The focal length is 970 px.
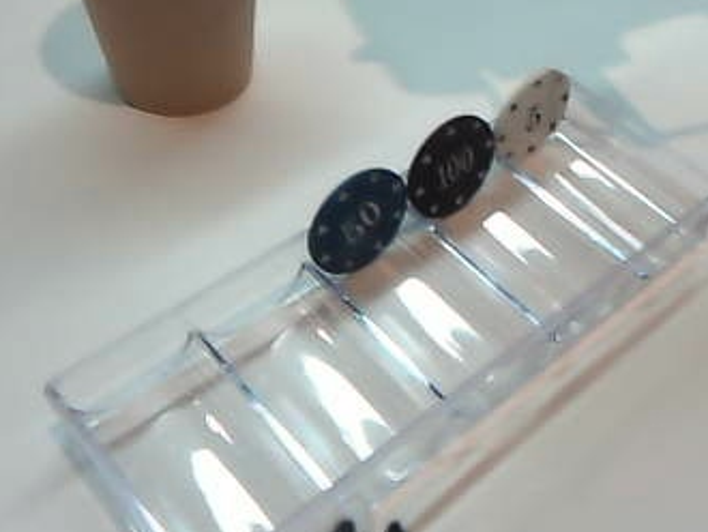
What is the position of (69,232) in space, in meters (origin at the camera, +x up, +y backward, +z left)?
(0.012, -0.332, 0.092)

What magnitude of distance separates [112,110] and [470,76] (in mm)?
137

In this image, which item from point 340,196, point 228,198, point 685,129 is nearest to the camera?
point 340,196

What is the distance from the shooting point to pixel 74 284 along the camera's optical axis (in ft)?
1.047

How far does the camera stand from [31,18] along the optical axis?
0.403m

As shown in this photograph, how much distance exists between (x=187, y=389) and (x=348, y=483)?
5.6 centimetres

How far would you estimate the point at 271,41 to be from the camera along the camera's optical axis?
39.6 cm

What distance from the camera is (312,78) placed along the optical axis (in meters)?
0.382

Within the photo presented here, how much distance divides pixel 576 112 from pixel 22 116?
0.206m

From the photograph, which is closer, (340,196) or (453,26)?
(340,196)

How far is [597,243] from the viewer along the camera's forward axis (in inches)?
12.90

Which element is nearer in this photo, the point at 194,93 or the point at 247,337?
the point at 247,337

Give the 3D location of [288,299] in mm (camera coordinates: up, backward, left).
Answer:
(-10, -312, 20)

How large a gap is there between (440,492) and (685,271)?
116mm

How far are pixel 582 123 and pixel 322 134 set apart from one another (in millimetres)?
100

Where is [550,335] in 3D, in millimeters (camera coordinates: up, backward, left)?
(-22, -302, -61)

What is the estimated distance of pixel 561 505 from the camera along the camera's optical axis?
0.271 m

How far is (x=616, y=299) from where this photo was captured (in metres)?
0.314

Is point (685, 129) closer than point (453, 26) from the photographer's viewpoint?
Yes

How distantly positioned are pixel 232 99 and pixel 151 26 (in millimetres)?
51

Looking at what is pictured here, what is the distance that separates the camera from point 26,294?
0.317 metres

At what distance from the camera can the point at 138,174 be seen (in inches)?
13.71

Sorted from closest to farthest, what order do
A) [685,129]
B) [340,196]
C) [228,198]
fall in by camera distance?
[340,196], [228,198], [685,129]
